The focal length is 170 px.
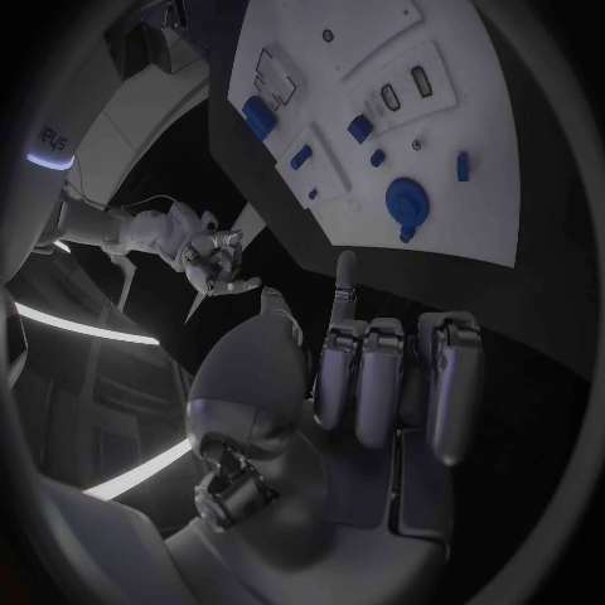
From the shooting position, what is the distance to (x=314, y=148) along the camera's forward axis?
0.23m

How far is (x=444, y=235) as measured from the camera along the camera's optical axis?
0.610 ft

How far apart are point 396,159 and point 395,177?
0.075 feet

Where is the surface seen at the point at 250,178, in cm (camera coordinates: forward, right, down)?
(47.5, -17.7, -31.8)

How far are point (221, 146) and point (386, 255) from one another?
0.55 m

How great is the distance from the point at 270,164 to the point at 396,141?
0.31 meters

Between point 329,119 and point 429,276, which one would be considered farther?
point 429,276

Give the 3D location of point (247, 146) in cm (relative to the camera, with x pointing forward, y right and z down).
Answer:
(35.4, -14.8, -31.9)

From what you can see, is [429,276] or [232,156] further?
[232,156]

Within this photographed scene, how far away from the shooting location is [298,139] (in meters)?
0.23

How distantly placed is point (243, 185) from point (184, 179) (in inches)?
29.17

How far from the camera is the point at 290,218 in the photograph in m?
0.51

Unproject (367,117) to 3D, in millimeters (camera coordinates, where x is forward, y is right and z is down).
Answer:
(144, 70, -170)

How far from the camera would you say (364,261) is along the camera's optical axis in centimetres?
40.2

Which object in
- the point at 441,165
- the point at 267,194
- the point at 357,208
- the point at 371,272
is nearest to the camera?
the point at 441,165

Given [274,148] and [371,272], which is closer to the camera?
[274,148]

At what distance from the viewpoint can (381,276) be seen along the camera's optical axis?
0.39 meters

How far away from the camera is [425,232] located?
0.21 m

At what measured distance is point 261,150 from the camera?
33.7cm

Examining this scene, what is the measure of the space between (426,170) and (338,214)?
0.20 m

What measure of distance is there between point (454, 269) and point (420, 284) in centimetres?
9.3

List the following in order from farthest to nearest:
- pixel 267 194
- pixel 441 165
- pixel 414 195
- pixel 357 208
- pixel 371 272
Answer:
pixel 267 194
pixel 371 272
pixel 357 208
pixel 414 195
pixel 441 165

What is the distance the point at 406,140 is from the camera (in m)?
0.14
